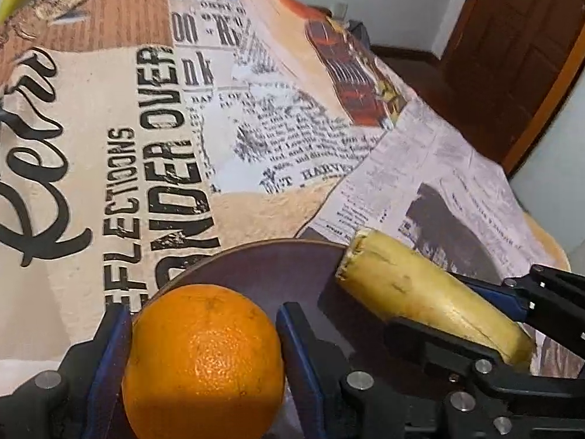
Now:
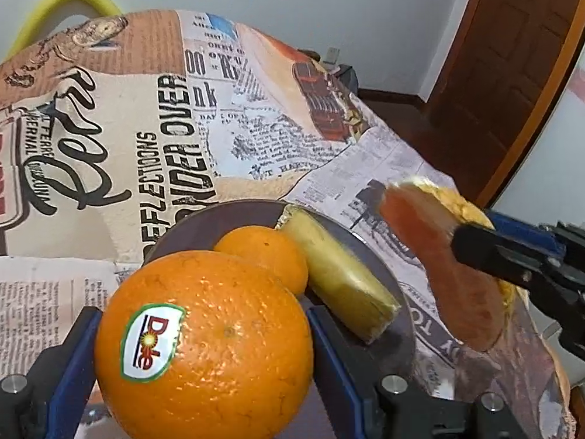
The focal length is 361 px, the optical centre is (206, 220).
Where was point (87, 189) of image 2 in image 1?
[36, 228]
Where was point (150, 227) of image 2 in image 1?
[117, 296]
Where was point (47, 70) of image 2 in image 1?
[7, 53]
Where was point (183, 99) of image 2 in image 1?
[169, 78]
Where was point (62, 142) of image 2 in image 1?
[12, 154]
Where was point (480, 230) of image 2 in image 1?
moved
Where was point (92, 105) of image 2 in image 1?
[52, 96]
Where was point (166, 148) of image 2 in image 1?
[146, 149]
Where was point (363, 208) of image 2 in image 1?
[416, 233]
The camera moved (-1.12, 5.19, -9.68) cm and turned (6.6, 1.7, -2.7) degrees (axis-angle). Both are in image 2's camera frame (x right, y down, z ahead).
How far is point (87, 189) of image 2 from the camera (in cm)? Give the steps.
Same point in image 1: (36, 228)
Lens distortion: too large to triangulate
Depth by eye ≈ 30.6 cm
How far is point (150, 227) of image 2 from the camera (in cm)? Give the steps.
Same point in image 1: (117, 296)
Lens distortion: small
With the camera's turn undone = (117, 296) rotated by (-6.6, -1.7, 2.7) degrees = (98, 337)
Disparity in y = 337 - 227 = 110 px
Pixels from centre = 337 - 220 = 117 px
Depth = (focal length * move down - pixels from centre * move ahead) / disparity = (361 * 5.19 - 117 * (-9.68)) / 110 = (1873.59 - (-1132.56)) / 110 = 3006.15 / 110 = 27.3 cm
